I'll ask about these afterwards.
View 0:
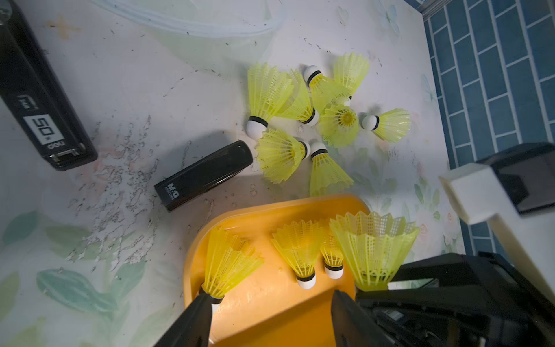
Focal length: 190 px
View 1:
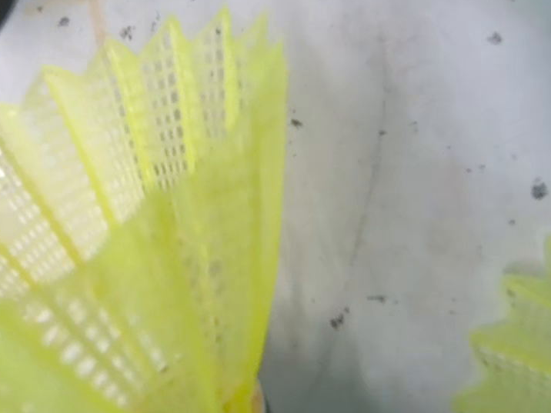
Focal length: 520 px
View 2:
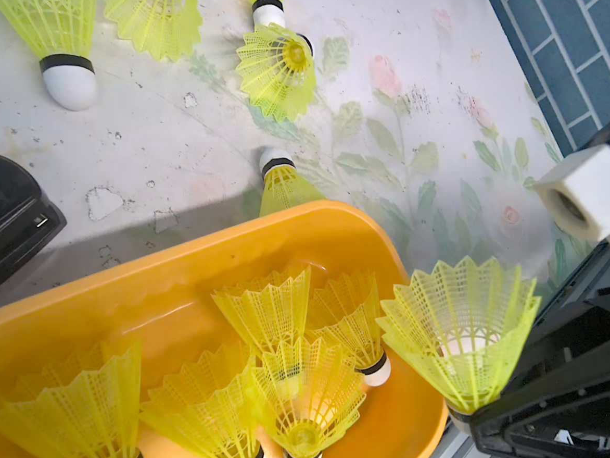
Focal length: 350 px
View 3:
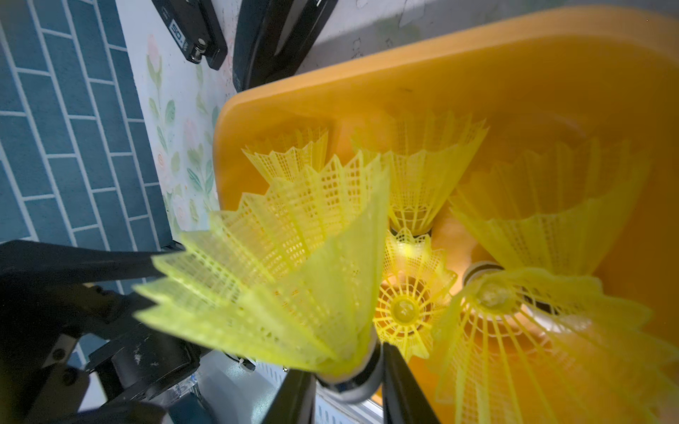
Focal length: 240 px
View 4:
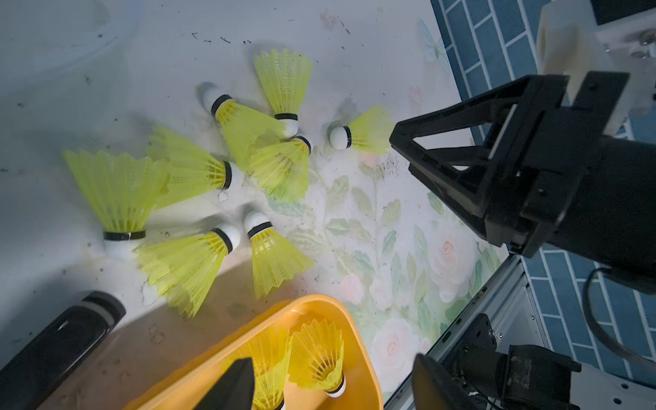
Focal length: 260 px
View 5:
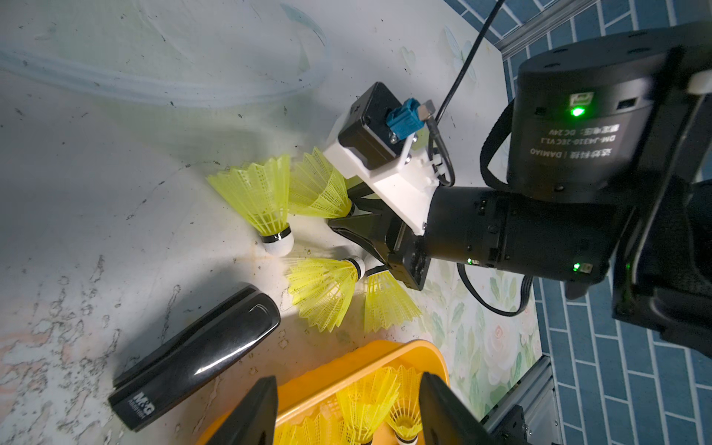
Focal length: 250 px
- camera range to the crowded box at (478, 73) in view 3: 9 centimetres
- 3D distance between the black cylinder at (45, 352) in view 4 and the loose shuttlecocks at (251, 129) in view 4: 21 centimetres
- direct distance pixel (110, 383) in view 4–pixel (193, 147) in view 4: 18 centimetres
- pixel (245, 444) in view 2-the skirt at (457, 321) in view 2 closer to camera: the skirt at (457, 321) in view 2
